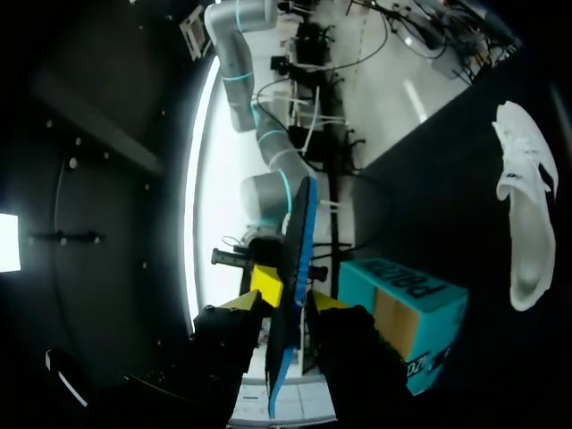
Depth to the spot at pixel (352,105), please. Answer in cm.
220.8 centimetres
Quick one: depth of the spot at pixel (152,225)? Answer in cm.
257.1 centimetres
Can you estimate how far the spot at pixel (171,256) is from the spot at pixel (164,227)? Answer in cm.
49.9 centimetres
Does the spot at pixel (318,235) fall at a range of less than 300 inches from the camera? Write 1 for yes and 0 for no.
1
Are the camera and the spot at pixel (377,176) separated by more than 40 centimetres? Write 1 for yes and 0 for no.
1
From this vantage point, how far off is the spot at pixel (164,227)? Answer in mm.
2634 millimetres
